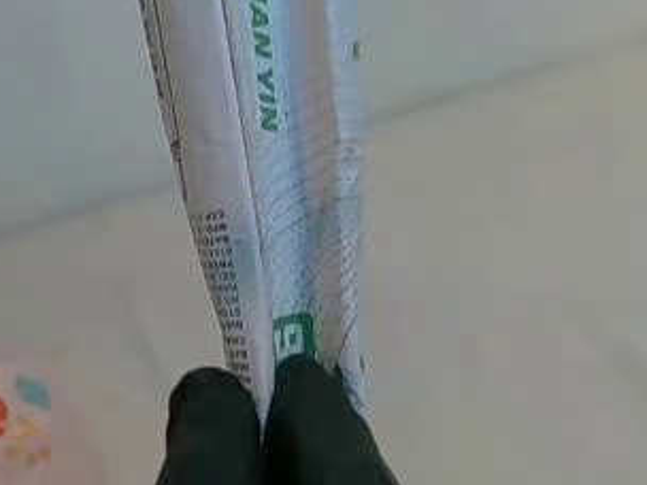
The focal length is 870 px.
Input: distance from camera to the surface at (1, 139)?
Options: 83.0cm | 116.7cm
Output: 83.0cm
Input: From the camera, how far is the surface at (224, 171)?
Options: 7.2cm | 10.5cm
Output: 10.5cm
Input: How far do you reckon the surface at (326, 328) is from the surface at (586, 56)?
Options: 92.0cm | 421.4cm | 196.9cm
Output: 92.0cm
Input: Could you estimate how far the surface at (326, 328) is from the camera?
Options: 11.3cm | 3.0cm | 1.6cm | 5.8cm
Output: 11.3cm
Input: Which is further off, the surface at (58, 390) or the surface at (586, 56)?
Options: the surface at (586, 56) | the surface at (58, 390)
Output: the surface at (586, 56)
